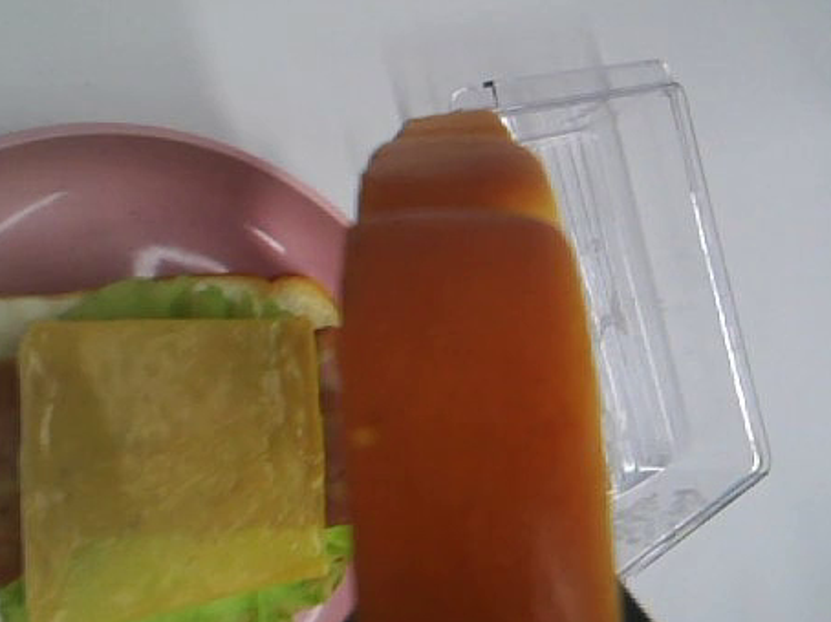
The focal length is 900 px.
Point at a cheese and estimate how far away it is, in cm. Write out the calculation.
Position in the image: (172, 460)
Edge pixels: (21, 486), (322, 476)
Span in the image = sqrt((322 - 21)^2 + (486 - 476)^2) = 301 px
Actual span: about 8.3 cm
Distance from the camera = focal length * actual span / span in the image = 900 * 8.3 / 301 = 24.8 cm
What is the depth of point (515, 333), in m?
0.066
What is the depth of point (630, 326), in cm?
44.6
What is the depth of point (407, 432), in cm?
6.4
